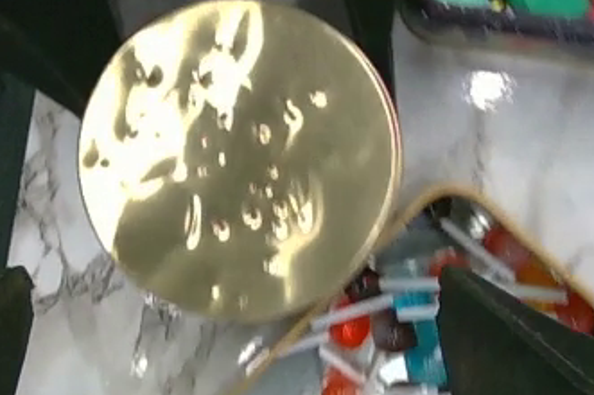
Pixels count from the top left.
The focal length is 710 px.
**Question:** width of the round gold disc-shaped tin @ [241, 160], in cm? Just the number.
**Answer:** 8.1

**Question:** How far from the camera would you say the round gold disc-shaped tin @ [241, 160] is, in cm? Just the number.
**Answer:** 17.8

